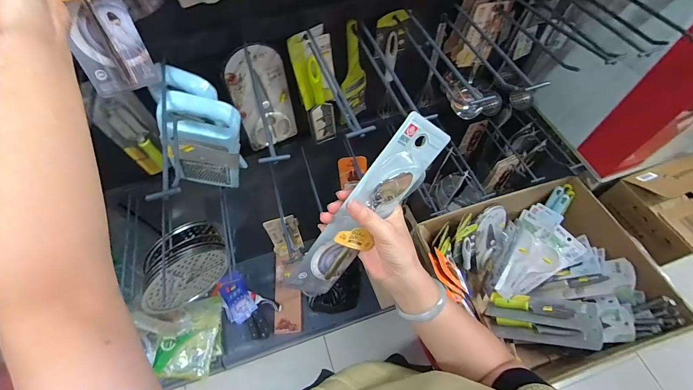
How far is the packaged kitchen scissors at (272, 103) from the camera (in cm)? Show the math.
Edges: (241, 48), (278, 143)
True size across the line of sight ~ 21.9 cm
Apparent size = sqrt((278 - 241)**2 + (143 - 48)**2) = 102 px
Focal length ~ 320 px
Depth = focal length * true size / apparent size = 320 * 21.9 / 102 = 68.7 cm
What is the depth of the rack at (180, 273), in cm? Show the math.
Edges: (184, 224), (184, 305)
True size across the line of sight ~ 20.5 cm
Apparent size = 305 - 224 = 81 px
Depth = focal length * true size / apparent size = 320 * 20.5 / 81 = 81.0 cm
